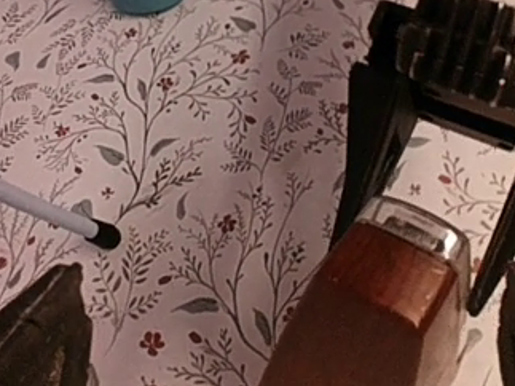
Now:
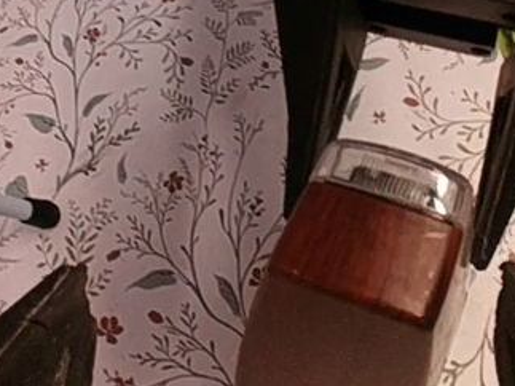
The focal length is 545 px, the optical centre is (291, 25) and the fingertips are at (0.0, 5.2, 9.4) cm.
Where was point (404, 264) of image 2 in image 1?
[410, 287]
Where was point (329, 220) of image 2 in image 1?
[364, 249]
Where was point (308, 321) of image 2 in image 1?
[332, 319]
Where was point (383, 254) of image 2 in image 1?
[397, 277]
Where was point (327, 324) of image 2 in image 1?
[347, 322]
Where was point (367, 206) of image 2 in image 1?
[392, 243]
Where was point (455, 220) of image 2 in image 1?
[453, 264]
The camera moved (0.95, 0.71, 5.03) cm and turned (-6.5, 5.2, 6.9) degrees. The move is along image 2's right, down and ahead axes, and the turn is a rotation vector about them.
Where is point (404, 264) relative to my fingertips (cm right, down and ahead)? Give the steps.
Same point in image 1: (410, 287)
Lens distortion: too large to triangulate
Depth ≈ 10.3 cm
Right of the camera ≈ 2.3 cm
Down from the camera ≈ 4.9 cm
Offset = (right, down, depth) - fingertips = (2.3, 4.9, 10.3) - (0.0, 5.2, 9.4) = (2.3, -0.3, 0.9) cm
Between the fingers? maybe
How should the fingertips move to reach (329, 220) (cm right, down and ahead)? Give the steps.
Same point in image 1: (364, 249)
Lens distortion: too large to triangulate
Depth ≈ 11.2 cm
Right of the camera ≈ 0.8 cm
Down from the camera ≈ 4.2 cm
Offset = (right, down, depth) - fingertips = (0.8, 4.2, 11.2) - (0.0, 5.2, 9.4) = (0.8, -1.0, 1.8) cm
Between the fingers? no
